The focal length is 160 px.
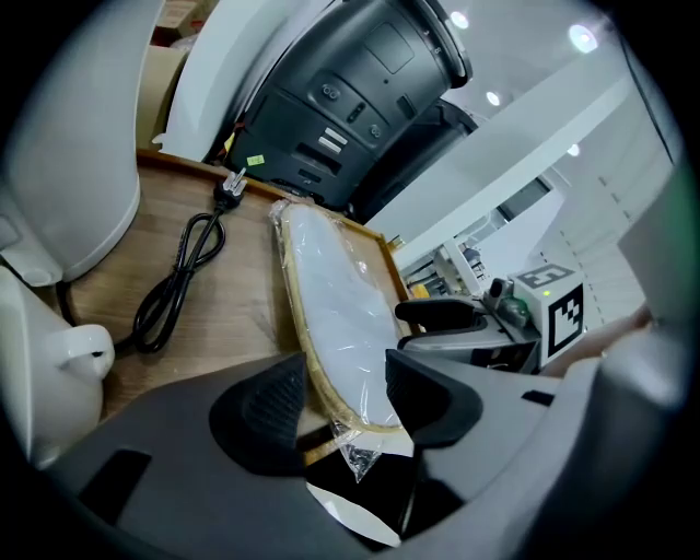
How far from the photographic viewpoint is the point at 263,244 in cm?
16.9

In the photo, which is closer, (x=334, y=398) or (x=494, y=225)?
(x=334, y=398)

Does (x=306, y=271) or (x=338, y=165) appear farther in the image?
(x=338, y=165)

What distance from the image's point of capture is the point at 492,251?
392.7 cm

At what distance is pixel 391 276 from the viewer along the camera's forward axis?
1.063 feet

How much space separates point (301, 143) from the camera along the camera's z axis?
481 mm

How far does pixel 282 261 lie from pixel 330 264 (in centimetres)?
5.3

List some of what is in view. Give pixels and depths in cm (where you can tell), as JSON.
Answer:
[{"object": "black power cable", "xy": [174, 286]}, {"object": "dark machine", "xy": [350, 98]}, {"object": "slippers", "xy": [334, 318], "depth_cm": 14.8}]

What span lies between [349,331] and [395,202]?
0.713 metres

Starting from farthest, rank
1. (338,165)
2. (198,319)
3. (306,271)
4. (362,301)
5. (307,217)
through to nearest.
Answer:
1. (338,165)
2. (307,217)
3. (362,301)
4. (306,271)
5. (198,319)

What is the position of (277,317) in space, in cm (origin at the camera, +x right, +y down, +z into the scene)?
(-6.7, 4.0, 14.6)

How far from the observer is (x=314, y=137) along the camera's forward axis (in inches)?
18.66

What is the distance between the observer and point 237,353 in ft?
0.359

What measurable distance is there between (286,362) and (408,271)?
1.498 m

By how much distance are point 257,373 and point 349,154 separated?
0.741 meters

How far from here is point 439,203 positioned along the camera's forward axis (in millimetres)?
558

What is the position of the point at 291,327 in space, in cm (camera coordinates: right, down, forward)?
(-5.5, 5.1, 15.1)

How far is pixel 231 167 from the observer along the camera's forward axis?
48.3 cm
